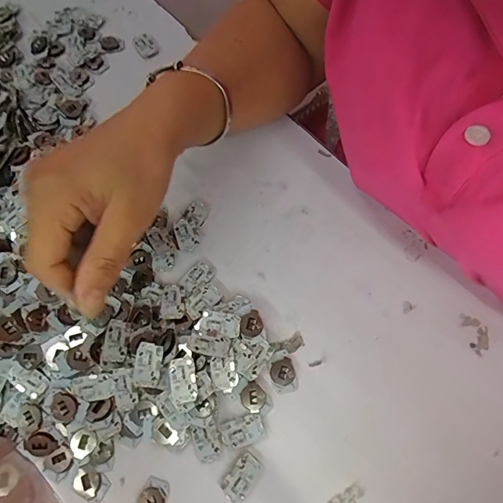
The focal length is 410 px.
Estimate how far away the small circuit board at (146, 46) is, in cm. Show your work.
Opposite edges: (140, 34), (152, 57)
Actual span ≈ 2.7 cm
Span in pixels = √((152 − 140)² + (57 − 34)²) = 26 px
Distance from the camera = focal length × actual span / span in pixels = 410 × 2.7 / 26 = 42.6 cm
